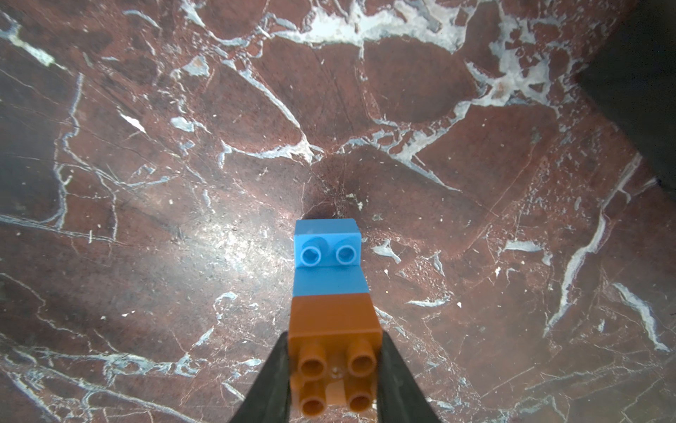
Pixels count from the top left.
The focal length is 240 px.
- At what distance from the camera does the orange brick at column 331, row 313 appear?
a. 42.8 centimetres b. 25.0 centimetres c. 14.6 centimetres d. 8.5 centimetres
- d. 8.5 centimetres
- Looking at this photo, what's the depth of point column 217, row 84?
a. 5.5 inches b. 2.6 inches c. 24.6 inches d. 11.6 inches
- a. 5.5 inches
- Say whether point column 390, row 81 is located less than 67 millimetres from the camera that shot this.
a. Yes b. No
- b. No
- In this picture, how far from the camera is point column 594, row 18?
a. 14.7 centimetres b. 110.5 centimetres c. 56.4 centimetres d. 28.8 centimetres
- a. 14.7 centimetres
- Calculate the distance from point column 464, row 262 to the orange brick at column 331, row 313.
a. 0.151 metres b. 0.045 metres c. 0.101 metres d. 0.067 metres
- a. 0.151 metres
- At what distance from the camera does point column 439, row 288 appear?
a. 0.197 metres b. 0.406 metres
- a. 0.197 metres
